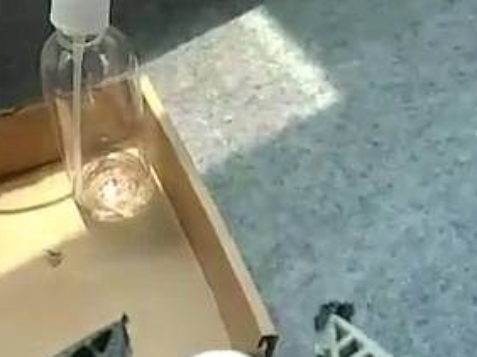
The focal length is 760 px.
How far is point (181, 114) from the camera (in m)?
0.413
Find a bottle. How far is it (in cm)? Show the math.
Location: (92, 93)
Opposite edges: (41, 72), (135, 57)
Apparent size = √((135 − 41)² + (72 − 57)²) = 95 px
Actual size ≈ 3.9 cm
Distance = focal length × actual size ÷ apparent size = 760 × 3.9 ÷ 95 = 31.2 cm
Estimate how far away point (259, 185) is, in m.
0.384
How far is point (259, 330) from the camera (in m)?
0.296
